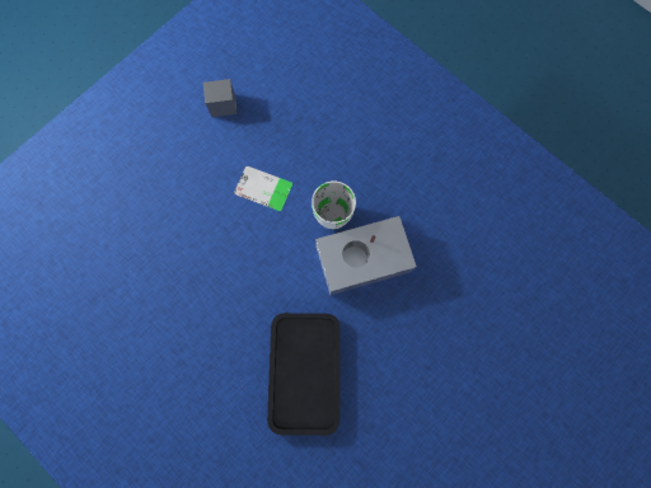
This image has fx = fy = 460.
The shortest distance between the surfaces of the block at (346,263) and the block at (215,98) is 27.5 cm.
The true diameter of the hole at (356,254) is 4.2 cm.
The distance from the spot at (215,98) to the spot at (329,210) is 26.4 cm.
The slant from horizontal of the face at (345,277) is 0 deg.
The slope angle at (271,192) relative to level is 0 deg.
